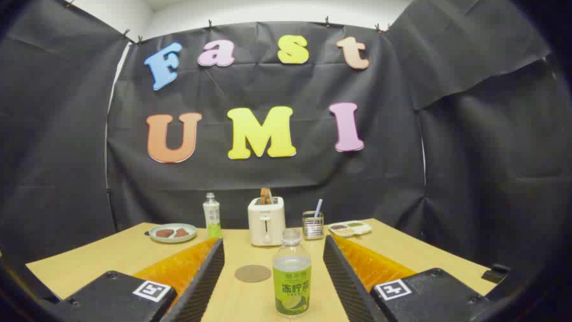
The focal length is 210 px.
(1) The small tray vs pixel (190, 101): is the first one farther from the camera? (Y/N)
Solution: N.
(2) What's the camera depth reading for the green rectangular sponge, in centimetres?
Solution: This photo doesn't show any green rectangular sponge.
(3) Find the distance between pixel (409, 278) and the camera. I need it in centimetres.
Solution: Approx. 6.7 cm.
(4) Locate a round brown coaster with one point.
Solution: (253, 273)
